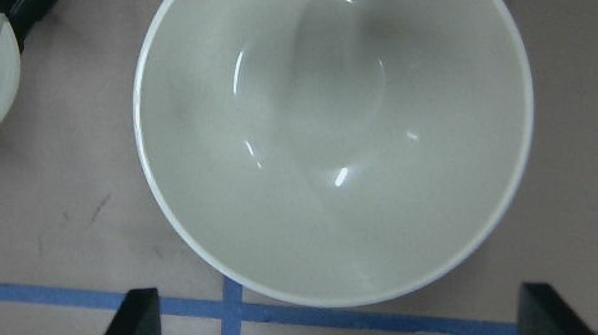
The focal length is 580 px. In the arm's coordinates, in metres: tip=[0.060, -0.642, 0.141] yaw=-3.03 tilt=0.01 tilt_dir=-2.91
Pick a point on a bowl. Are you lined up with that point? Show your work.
Bowl: at (332, 89)
Spot straight below the gripper: (314, 177)
Offset right in the image ≈ 0.010 m
Offset up in the image ≈ 0.042 m
Image right, in the arm's axes = (cos(yaw), sin(yaw)) = (cos(-3.03), sin(-3.03)) = (-0.994, -0.111)
Image up, in the arm's axes = (-sin(yaw), cos(yaw)) = (0.111, -0.994)
Move = offset right × image right + offset up × image up = 0.010 × (-0.994, -0.111) + 0.042 × (0.111, -0.994) = (-0.005, -0.043) m
Goal = tip + move = (0.060, -0.642) + (-0.005, -0.043) = (0.055, -0.685) m
Length of the move = √((-0.005)² + (-0.043)²) = 0.043 m
Lined up (within 0.02 m)? 0.043 ≥ 0.02, so no
